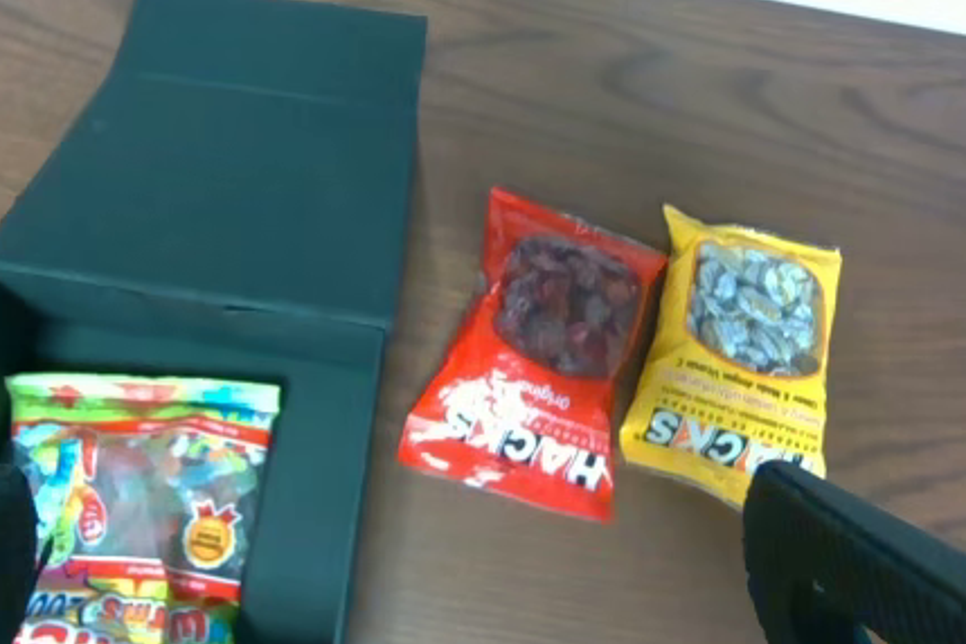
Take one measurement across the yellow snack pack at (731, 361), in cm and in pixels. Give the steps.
Actual size ≈ 9.4 cm
Edges: (653, 346), (823, 380)
Size in pixels = sqrt((823 - 653)^2 + (380 - 346)^2) = 173 px
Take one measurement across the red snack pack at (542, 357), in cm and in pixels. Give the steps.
Actual size ≈ 15.8 cm
Edges: (500, 492), (584, 224)
Size in pixels = sqrt((584 - 500)^2 + (492 - 224)^2) = 281 px
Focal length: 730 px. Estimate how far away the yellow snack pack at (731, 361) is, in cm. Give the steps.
Depth = focal length * actual size / size in pixels = 730 * 9.4 / 173 = 39.7 cm
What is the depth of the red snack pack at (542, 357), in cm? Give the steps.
Depth = focal length * actual size / size in pixels = 730 * 15.8 / 281 = 41.0 cm
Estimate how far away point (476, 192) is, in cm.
46.0
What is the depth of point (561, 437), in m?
0.38
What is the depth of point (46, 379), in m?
0.38
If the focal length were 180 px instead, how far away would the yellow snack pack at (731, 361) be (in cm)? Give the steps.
Depth = focal length * actual size / size in pixels = 180 * 9.4 / 173 = 9.8 cm
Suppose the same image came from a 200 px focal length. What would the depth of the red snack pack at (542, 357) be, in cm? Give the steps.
Depth = focal length * actual size / size in pixels = 200 * 15.8 / 281 = 11.2 cm
